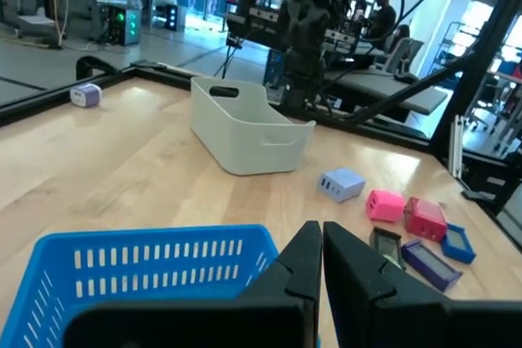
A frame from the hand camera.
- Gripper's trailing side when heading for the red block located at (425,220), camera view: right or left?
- left
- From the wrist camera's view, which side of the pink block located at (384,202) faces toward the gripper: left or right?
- left
